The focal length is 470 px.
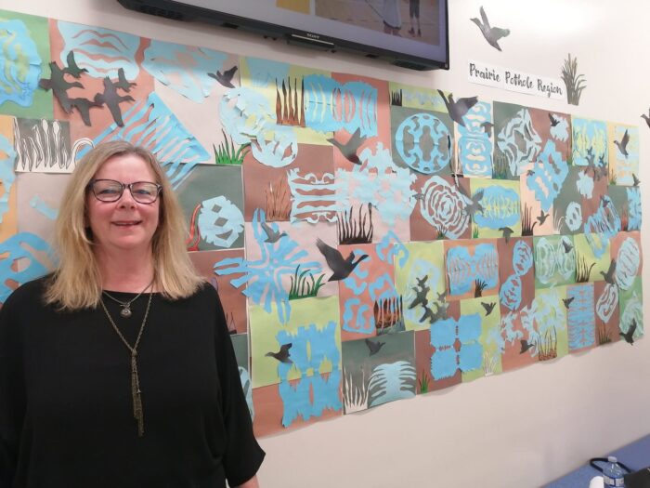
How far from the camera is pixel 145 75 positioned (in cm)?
109

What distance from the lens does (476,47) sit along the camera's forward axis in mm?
1662

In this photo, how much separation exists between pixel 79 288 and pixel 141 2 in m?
0.63

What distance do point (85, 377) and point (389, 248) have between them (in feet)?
2.94

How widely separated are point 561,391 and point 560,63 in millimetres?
1330

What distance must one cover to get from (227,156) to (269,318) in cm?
44

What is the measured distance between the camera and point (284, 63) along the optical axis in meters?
1.28

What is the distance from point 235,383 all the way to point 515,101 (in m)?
1.43

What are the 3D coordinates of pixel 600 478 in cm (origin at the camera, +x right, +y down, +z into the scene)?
(83, 71, 141)

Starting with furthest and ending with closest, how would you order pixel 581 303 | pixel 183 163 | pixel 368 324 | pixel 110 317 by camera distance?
pixel 581 303 > pixel 368 324 > pixel 183 163 > pixel 110 317

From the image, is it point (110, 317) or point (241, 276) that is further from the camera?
point (241, 276)

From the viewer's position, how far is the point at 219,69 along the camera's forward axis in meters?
1.18

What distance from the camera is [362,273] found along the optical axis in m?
1.39

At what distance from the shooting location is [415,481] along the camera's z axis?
1500mm

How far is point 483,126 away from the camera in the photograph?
1.66 m

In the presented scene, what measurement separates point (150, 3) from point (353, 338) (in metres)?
1.00

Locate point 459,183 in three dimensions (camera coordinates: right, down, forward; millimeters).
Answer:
(456, -205, 1591)

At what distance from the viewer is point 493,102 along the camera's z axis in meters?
1.69

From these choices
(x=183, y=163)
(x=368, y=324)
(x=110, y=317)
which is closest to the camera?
(x=110, y=317)

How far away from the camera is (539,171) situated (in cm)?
180

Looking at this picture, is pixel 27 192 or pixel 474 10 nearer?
pixel 27 192

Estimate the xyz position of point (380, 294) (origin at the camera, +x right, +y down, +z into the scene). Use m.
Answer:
(0.17, 0.15, 1.43)

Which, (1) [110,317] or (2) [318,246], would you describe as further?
(2) [318,246]
